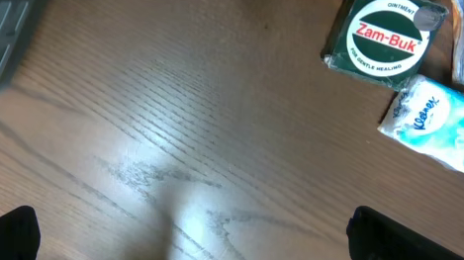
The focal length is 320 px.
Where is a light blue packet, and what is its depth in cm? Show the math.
Position in the image: (443, 123)
Edges: (431, 156), (461, 94)
Size in the image = sqrt((461 - 431)**2 + (156 - 94)**2) = 69 px
Real size ~ 4.9 cm
Depth = focal length * real size / size in the image = 320 * 4.9 / 69 = 22.7 cm
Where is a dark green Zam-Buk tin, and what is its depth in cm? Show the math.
Position in the image: (389, 22)
Edges: (337, 20), (427, 50)
Size in the image = sqrt((427 - 337)**2 + (50 - 20)**2) = 95 px
Real size ~ 6.5 cm
Depth = focal length * real size / size in the image = 320 * 6.5 / 95 = 21.9 cm
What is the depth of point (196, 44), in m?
0.27
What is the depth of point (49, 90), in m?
0.30
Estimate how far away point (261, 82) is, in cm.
27.3
